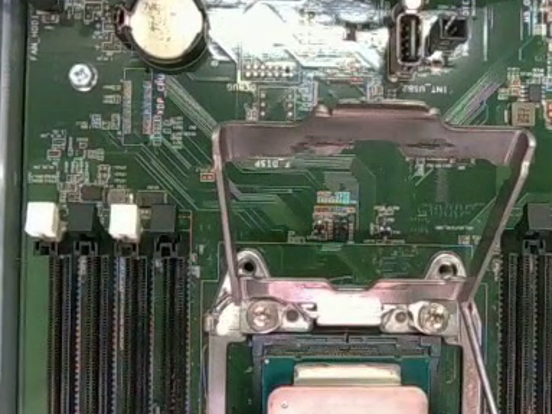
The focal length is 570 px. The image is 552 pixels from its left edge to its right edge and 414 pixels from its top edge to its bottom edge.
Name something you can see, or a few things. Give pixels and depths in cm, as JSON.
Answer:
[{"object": "round silver coin battery", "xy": [167, 25], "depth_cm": 15.8}, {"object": "green motherboard", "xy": [330, 196], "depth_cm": 16.1}]

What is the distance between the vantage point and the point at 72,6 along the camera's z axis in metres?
0.165

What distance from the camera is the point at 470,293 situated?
0.499 ft

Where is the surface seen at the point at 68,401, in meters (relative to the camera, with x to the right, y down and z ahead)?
(-0.057, 0.054, 0.159)

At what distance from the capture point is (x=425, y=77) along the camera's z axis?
161 millimetres

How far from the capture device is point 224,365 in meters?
0.158

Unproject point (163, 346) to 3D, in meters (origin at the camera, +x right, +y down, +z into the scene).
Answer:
(-0.031, 0.039, 0.159)

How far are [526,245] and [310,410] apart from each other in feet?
0.235

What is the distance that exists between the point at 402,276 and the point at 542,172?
0.164 feet

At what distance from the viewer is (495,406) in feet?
0.510

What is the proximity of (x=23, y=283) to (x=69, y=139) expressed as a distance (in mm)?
42

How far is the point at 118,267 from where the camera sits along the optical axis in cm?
15.8

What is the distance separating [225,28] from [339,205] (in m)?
0.060

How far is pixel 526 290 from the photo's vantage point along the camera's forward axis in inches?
6.12

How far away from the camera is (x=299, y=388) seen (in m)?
0.149
